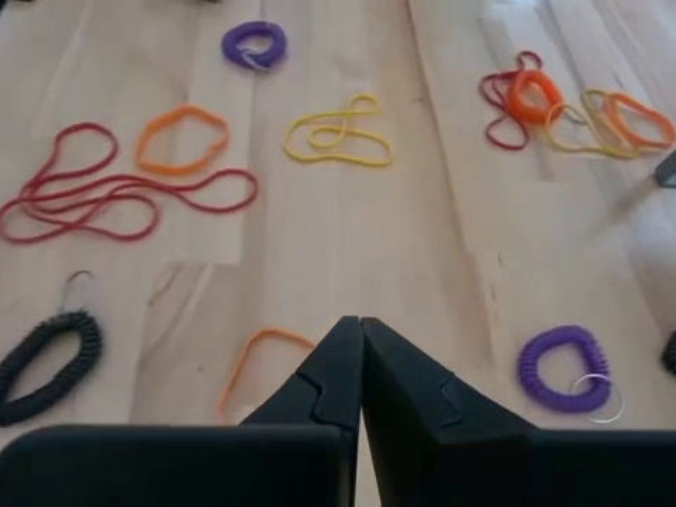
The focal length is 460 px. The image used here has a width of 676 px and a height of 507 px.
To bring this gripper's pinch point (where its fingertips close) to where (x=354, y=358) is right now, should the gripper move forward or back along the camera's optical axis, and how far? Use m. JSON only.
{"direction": "back", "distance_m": 0.029}

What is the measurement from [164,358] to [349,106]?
0.223 meters

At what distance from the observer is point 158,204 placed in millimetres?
270

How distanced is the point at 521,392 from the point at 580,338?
0.169 feet

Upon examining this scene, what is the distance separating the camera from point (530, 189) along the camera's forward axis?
32.6cm

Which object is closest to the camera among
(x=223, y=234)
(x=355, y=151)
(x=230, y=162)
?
(x=223, y=234)

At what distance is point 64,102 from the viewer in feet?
0.990

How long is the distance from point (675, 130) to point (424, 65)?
0.717 ft

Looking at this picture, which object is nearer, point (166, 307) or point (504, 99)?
point (166, 307)

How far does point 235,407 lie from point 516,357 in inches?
6.04

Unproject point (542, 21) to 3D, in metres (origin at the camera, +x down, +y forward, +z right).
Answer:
(-0.228, 0.453, 0.201)

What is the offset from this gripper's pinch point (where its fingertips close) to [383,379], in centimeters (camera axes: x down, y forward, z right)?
(0.3, -3.0, 0.1)

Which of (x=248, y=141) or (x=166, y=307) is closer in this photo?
(x=166, y=307)

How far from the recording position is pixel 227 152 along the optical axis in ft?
0.985

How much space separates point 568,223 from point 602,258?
3.1 cm

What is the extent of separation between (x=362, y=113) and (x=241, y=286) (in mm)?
168

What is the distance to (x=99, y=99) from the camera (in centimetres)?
30.8

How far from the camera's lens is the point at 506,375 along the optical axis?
9.77 inches

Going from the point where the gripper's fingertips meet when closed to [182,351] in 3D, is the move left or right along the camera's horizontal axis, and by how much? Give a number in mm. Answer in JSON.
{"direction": "left", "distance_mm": 86}

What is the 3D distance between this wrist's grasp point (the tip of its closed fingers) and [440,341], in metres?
0.154

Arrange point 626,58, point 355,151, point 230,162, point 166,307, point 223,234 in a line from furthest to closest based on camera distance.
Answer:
point 626,58 > point 355,151 > point 230,162 > point 223,234 > point 166,307

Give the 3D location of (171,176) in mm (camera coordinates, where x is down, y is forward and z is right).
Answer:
(-48, 283, -105)

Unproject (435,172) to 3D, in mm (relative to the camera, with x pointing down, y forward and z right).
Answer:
(-56, 320, 68)

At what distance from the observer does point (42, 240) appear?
0.809 ft

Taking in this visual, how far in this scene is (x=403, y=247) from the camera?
282 millimetres

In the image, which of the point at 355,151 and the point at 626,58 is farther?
the point at 626,58

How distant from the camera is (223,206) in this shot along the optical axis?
277mm
